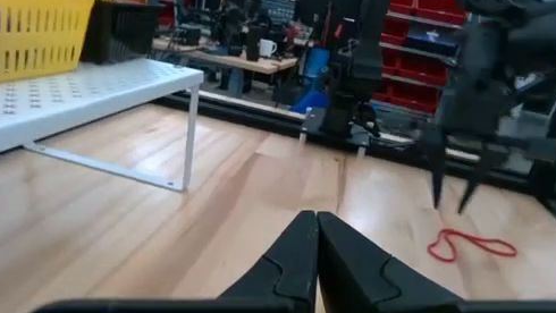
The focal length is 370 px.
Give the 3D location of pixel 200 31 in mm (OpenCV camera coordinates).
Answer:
(-454, -734, 2177)

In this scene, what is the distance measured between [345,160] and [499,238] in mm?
252

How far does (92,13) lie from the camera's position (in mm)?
298

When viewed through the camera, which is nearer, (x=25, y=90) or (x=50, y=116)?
(x=50, y=116)

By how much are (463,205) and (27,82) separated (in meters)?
0.418

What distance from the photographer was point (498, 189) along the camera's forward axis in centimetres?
62.0

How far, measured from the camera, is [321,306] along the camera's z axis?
0.286 meters

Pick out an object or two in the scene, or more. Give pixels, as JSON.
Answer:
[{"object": "band", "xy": [472, 239]}]

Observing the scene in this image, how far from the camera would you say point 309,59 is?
341.3cm

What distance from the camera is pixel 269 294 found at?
61 mm

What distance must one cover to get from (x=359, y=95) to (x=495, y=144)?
292mm

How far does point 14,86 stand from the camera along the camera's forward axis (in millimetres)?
227

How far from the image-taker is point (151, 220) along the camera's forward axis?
14.09 inches

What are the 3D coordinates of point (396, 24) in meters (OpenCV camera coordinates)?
(1.185, -1.319, 3.671)

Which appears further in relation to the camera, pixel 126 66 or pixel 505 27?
pixel 505 27

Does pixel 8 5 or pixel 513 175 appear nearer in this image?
pixel 8 5

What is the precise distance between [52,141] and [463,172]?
0.642 metres

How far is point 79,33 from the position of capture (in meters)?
0.275
